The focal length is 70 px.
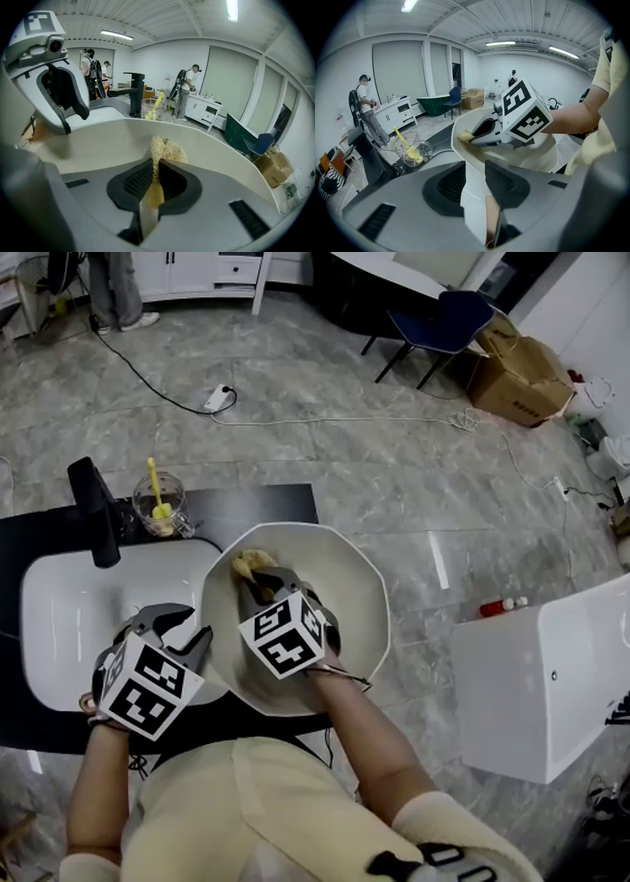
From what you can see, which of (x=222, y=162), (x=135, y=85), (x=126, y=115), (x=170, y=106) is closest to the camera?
(x=222, y=162)

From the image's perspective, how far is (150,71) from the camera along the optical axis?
10.001 feet

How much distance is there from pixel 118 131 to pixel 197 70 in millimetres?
2320

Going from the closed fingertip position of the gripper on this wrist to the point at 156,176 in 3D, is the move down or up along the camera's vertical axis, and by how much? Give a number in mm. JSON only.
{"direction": "down", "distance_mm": 25}

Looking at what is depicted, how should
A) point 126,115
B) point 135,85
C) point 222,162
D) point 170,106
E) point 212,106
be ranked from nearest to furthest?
point 222,162
point 135,85
point 126,115
point 212,106
point 170,106

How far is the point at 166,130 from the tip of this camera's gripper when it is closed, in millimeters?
48

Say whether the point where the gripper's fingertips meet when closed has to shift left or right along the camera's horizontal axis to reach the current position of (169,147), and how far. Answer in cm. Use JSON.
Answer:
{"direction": "right", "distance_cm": 2.7}

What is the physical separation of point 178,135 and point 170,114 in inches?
96.98

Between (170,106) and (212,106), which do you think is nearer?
(212,106)

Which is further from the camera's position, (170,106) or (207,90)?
(170,106)

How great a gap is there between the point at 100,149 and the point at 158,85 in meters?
3.41

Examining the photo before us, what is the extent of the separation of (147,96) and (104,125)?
344.1cm

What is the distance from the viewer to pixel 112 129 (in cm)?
10.1

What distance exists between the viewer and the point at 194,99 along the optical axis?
6.330ft

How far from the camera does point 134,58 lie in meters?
3.27

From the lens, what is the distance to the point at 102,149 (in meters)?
0.10

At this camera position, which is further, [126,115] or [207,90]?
[207,90]

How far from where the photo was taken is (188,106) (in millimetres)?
2102

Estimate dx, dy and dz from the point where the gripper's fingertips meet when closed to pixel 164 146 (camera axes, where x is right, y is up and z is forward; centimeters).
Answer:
(1.8, 1.6, 0.8)

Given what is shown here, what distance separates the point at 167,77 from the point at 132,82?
2962 mm

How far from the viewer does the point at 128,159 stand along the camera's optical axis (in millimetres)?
120

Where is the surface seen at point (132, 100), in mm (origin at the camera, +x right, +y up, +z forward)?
(-105, 95, 299)

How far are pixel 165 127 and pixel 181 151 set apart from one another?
0.05m

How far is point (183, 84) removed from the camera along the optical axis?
1.75 meters

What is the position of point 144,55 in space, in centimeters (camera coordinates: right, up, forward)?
(-66.8, 336.4, 290.8)

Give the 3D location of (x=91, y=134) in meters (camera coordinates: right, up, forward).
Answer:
(-0.092, -0.015, 0.083)
